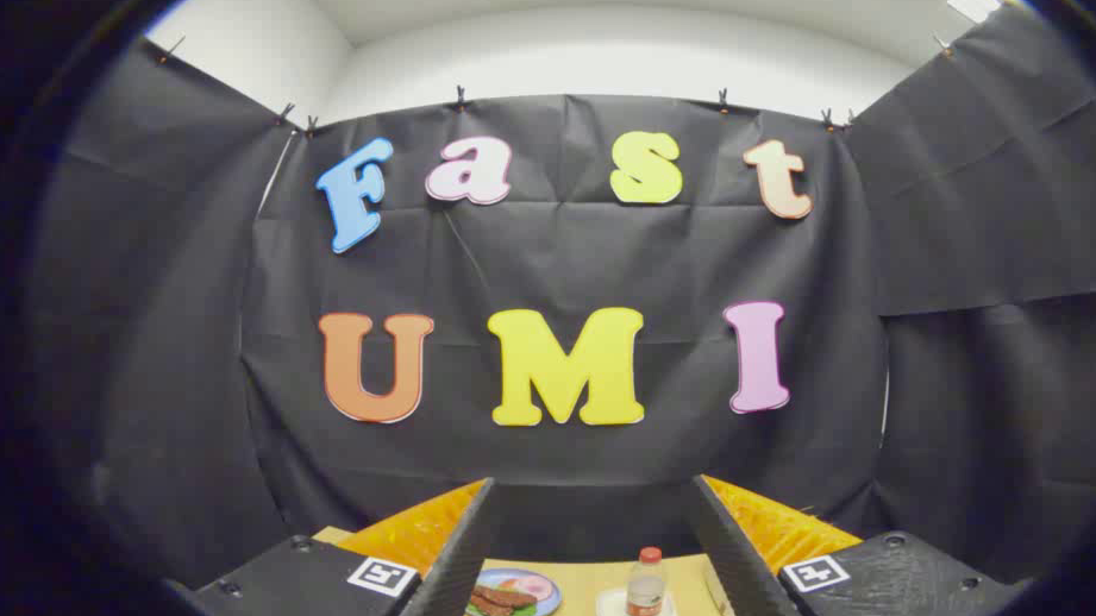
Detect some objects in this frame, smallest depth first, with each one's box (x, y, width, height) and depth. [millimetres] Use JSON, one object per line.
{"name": "orange letter", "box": [319, 313, 115, 110], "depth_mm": 815}
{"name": "yellow letter", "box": [488, 307, 157, 119], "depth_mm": 844}
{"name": "blue letter", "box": [315, 138, 78, 115], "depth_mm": 877}
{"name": "pink letter", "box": [724, 301, 66, 113], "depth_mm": 881}
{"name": "pink letter", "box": [426, 137, 86, 68], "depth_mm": 908}
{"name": "yellow letter", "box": [609, 131, 74, 72], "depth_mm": 952}
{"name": "pink letter", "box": [744, 139, 69, 80], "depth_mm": 999}

